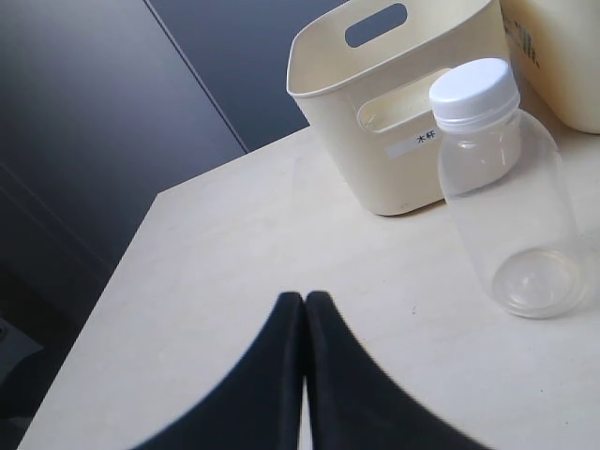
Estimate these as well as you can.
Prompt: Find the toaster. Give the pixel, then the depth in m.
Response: This image doesn't seem to have a toaster in it.

